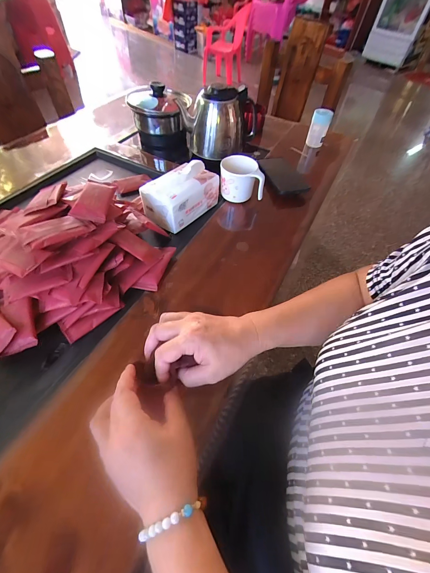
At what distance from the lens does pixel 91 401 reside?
1.028 ft

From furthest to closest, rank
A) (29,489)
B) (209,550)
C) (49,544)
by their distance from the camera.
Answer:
(29,489)
(49,544)
(209,550)

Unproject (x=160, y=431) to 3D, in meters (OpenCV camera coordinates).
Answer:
(-0.054, 0.143, 0.254)

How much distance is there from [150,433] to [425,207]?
2.331 meters

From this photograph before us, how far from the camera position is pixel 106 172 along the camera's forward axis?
0.634 m

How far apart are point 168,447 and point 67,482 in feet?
0.412

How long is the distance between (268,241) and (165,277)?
0.216 m

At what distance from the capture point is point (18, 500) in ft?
0.856

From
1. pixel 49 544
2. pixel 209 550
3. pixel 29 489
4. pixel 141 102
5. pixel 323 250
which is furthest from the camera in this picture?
pixel 323 250

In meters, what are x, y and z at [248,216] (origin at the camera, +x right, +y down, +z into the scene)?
(0.072, -0.152, 0.556)

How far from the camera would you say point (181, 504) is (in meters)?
0.224

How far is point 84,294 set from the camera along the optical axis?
1.193 feet

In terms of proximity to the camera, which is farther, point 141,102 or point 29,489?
point 141,102

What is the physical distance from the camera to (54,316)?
368mm

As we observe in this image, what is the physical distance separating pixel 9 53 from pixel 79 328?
3.268ft

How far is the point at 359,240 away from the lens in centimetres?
161.3

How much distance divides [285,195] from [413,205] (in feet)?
5.958

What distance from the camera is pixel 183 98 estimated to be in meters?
0.708

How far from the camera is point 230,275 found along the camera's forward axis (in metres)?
0.446

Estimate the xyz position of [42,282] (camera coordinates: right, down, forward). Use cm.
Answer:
(-23.5, -0.5, 34.9)

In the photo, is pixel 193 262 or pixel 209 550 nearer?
pixel 209 550

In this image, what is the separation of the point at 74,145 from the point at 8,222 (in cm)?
95.6

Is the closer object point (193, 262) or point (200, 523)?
point (200, 523)
